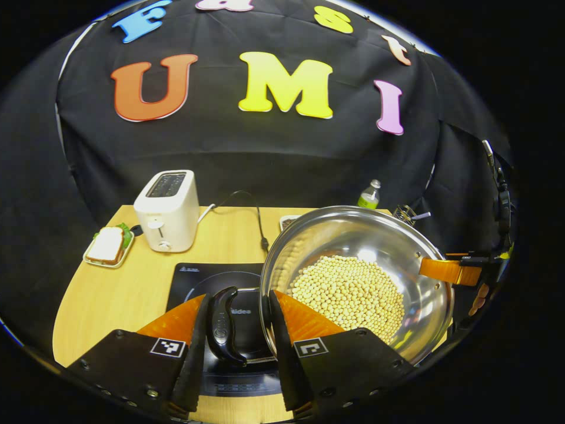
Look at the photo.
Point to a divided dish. Not in this picture.
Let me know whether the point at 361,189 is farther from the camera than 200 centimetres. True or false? False.
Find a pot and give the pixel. 358,276
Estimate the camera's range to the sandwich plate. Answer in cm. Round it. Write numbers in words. Thirty centimetres.
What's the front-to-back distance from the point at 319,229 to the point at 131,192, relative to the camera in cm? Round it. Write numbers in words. Thirty-three centimetres.
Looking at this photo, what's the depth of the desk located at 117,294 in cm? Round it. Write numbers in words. Twenty-four centimetres.
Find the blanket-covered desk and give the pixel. Not in frame.
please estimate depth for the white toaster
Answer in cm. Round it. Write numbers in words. Thirty-three centimetres.
